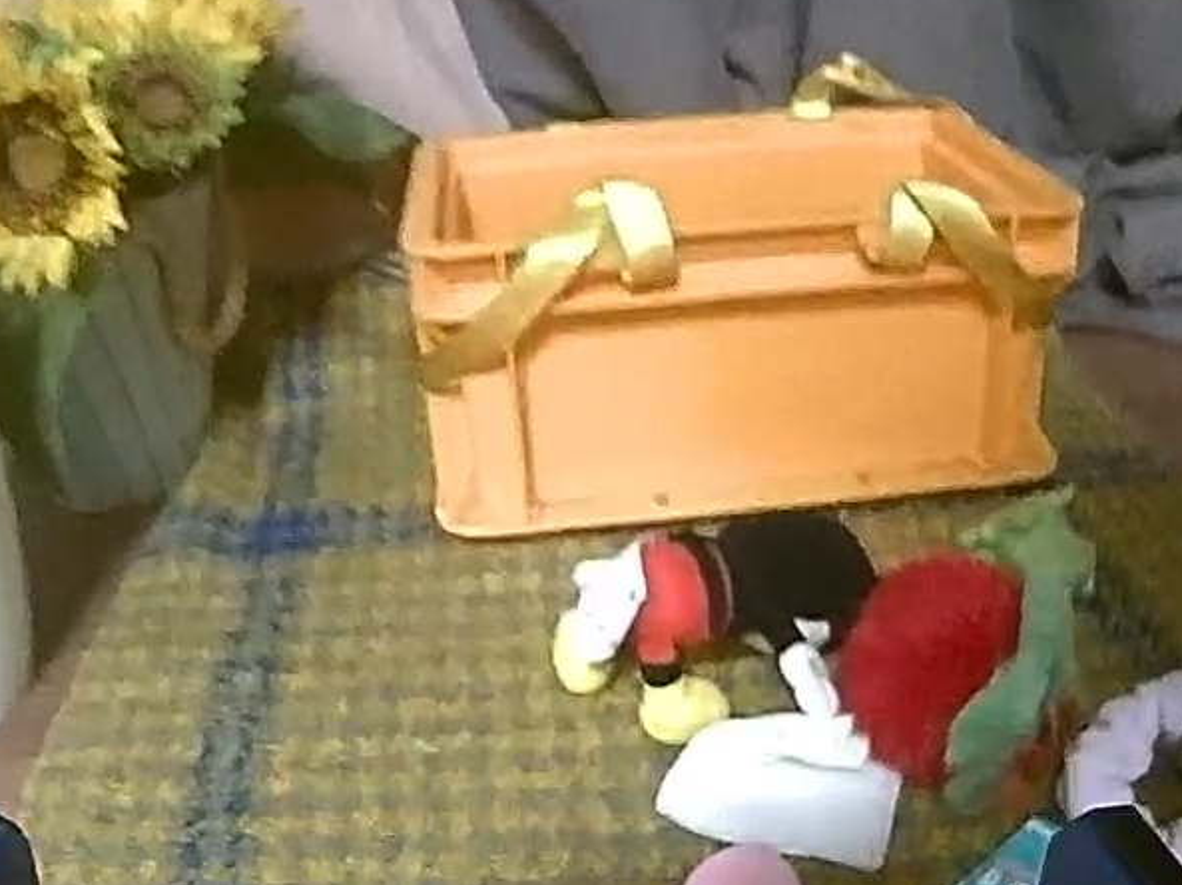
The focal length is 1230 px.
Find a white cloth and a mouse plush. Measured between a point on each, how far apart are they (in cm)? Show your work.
White cloth: at (786, 796), depth ≈ 37.9 cm
Mouse plush: at (716, 596), depth ≈ 40.7 cm
Offset across the image ≈ 6.5 cm
Depth offset = 40.7 − 37.9 = 2.8 cm
Total distance = √(offset across the image² + depth offset²) = √(6.5² + 2.8²) = 7.1 cm
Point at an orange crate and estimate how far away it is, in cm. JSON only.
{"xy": [736, 357], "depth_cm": 51.6}
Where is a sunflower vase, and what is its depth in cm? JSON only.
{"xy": [128, 367], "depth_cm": 57.5}
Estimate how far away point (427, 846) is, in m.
0.388
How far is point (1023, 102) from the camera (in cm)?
74.0
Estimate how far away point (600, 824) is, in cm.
39.2
